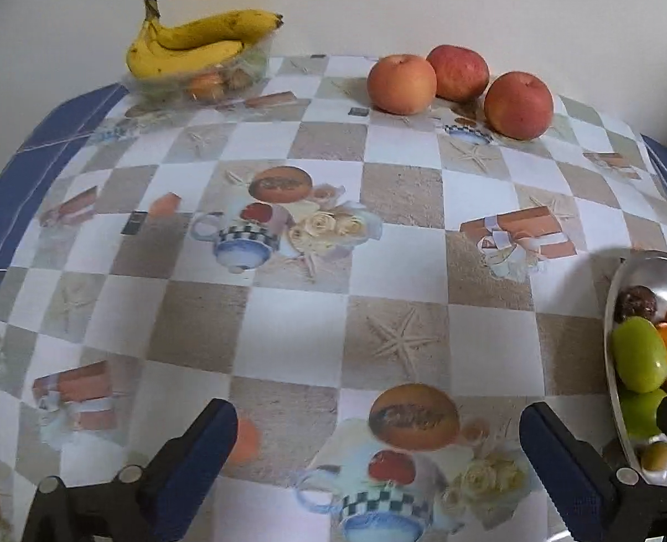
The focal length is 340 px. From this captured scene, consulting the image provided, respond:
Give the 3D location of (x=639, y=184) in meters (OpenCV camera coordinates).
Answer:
(0.374, -0.122, 0.286)

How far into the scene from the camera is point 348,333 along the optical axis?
0.667 ft

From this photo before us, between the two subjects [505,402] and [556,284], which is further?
[556,284]

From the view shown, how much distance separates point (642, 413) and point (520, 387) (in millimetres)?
92

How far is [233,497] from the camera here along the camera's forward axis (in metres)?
0.151

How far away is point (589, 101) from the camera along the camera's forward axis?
367 mm

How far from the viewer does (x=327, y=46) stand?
0.402m

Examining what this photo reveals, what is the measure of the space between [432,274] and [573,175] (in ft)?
0.680

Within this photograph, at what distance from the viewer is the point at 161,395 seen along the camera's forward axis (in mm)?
184

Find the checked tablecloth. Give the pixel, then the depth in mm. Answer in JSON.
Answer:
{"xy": [314, 310], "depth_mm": 212}

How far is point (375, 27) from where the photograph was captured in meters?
0.370

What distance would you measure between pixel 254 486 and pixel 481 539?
0.131 m

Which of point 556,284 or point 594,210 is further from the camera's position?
point 594,210

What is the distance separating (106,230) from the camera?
0.841ft

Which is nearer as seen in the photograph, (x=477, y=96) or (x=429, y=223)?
(x=429, y=223)

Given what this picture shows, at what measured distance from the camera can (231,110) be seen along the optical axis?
1.109 ft

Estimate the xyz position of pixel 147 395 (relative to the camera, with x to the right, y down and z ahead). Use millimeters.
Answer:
(-121, 75, 183)

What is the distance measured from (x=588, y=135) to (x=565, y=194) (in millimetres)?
176
